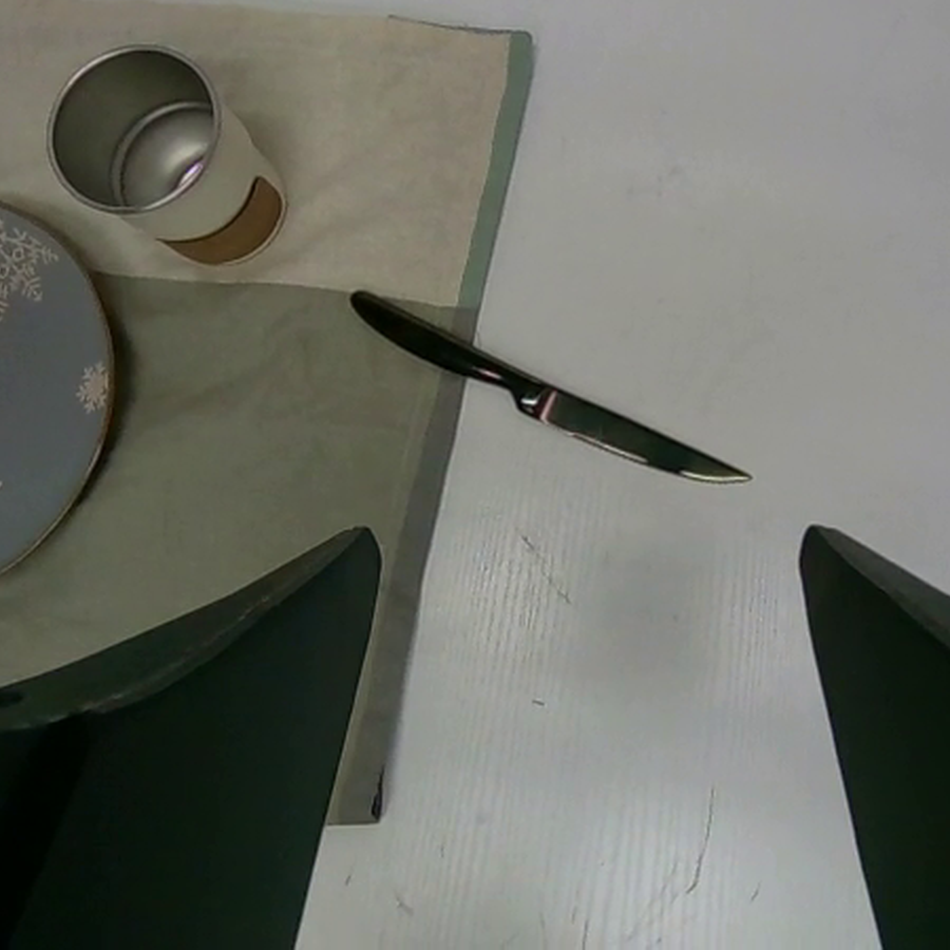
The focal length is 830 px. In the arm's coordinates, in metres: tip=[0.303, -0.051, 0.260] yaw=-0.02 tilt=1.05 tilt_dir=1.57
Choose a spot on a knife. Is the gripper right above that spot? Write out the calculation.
Knife: pixel (552, 406)
Where the gripper would land: (617, 578)
Gap right in the picture ≈ -0.031 m
Gap up in the picture ≈ 0.083 m
Picture right, in the arm's axes = (cos(yaw), sin(yaw)) = (cos(-0.02), sin(-0.02)) = (1.000, -0.020)
Picture up, in the arm's axes = (-sin(yaw), cos(yaw)) = (0.020, 1.000)
Move = gap right · picture right + gap up · picture up = -0.031 · (1.000, -0.020) + 0.083 · (0.020, 1.000) = (-0.029, 0.084) m
Target = tip + move = (0.303, -0.051) + (-0.029, 0.084) = (0.274, 0.033) m
Distance to move = √((-0.029)² + 0.084²) = 0.089 m
Lined up (within 0.02 m)? 0.089 ≥ 0.02, so no
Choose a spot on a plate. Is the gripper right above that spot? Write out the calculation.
Plate: pixel (11, 328)
Where the gripper would land: (617, 578)
Gap right in the picture ≈ -0.312 m
Gap up in the picture ≈ 0.129 m
Picture right, in the arm's axes = (cos(yaw), sin(yaw)) = (cos(-0.02), sin(-0.02)) = (1.000, -0.020)
Picture up, in the arm's axes = (-sin(yaw), cos(yaw)) = (0.020, 1.000)
Move = gap right · picture right + gap up · picture up = -0.312 · (1.000, -0.020) + 0.129 · (0.020, 1.000) = (-0.309, 0.135) m
Target = tip + move = (0.303, -0.051) + (-0.309, 0.135) = (-0.006, 0.084) m
Distance to move = √((-0.309)² + 0.135²) = 0.337 m
Lined up (within 0.02 m)? 0.337 ≥ 0.02, so no
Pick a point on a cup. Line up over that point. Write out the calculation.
Cup: pixel (148, 146)
Where the gripper would land: (617, 578)
Gap right in the picture ≈ -0.225 m
Gap up in the picture ≈ 0.209 m
Picture right, in the arm's axes = (cos(yaw), sin(yaw)) = (cos(-0.02), sin(-0.02)) = (1.000, -0.020)
Picture up, in the arm's axes = (-sin(yaw), cos(yaw)) = (0.020, 1.000)
Move = gap right · picture right + gap up · picture up = -0.225 · (1.000, -0.020) + 0.209 · (0.020, 1.000) = (-0.221, 0.213) m
Target = tip + move = (0.303, -0.051) + (-0.221, 0.213) = (0.082, 0.162) m
Distance to move = √((-0.221)² + 0.213²) = 0.307 m
Lined up before moving (within 0.02 m)? 0.307 ≥ 0.02, so no
